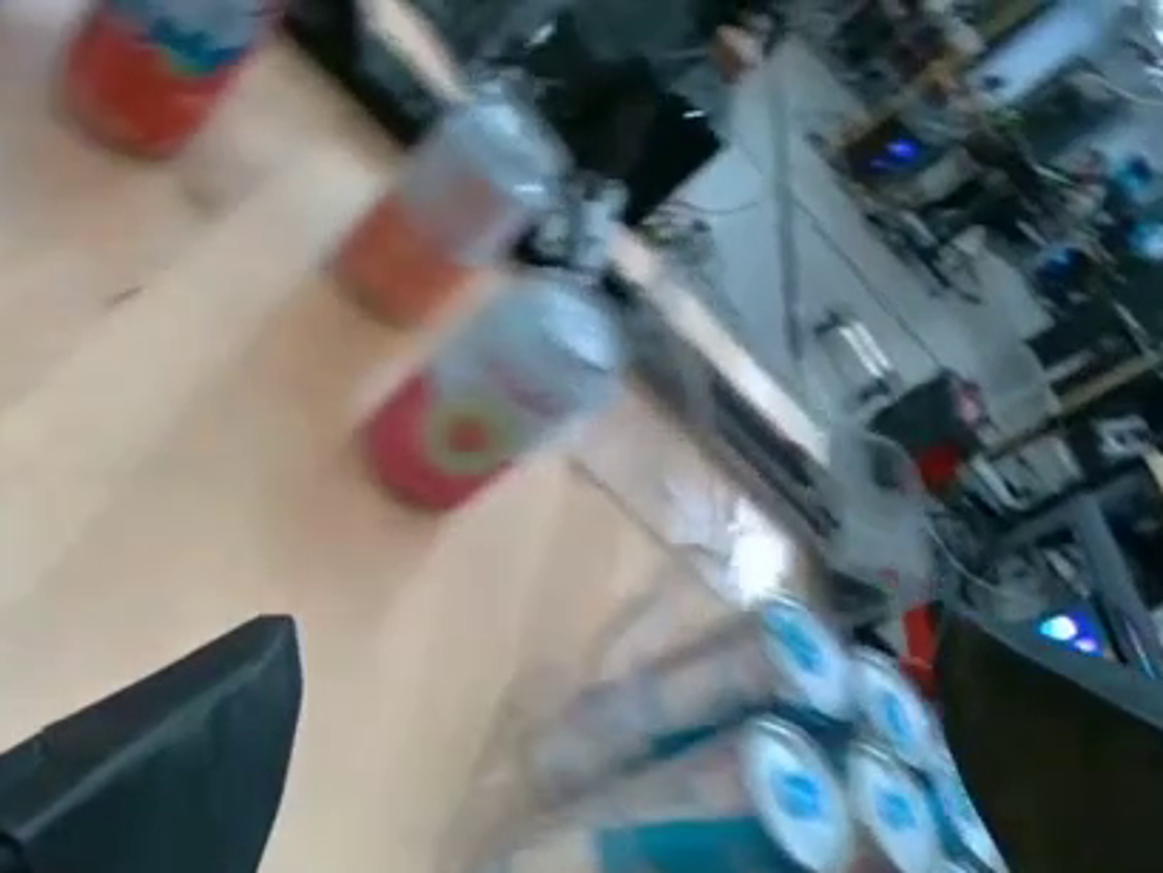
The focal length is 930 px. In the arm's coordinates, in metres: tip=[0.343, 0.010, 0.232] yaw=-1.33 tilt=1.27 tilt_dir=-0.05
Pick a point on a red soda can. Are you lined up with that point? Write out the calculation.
Red soda can: pixel (518, 376)
Going straight down, the gripper lands: below the picture
Offset right in the picture ≈ 0.083 m
Offset up in the picture ≈ 0.247 m
Picture right, in the arm's axes = (cos(yaw), sin(yaw)) = (cos(-1.33), sin(-1.33)) = (0.238, -0.971)
Picture up, in the arm's axes = (-sin(yaw), cos(yaw)) = (0.971, 0.238)
Move = offset right × picture right + offset up × picture up = 0.083 × (0.238, -0.971) + 0.247 × (0.971, 0.238) = (0.260, -0.022) m
Target = tip + move = (0.343, 0.010) + (0.260, -0.022) = (0.603, -0.012) m
Distance to move = √(0.260² + (-0.022)²) = 0.261 m
Lined up (within 0.02 m)? 0.261 ≥ 0.02, so no
